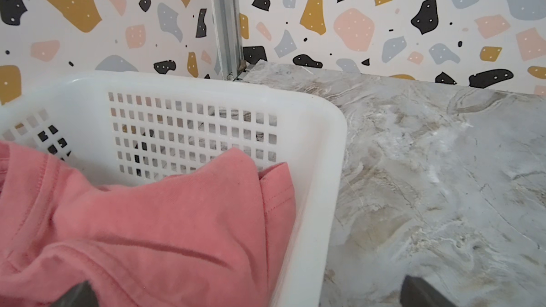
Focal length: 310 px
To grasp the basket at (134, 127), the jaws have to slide left.
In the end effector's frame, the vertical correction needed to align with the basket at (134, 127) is 0.045 metres down.
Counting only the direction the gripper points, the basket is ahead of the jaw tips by 0.197 metres.
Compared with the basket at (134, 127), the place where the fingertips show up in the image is lower.
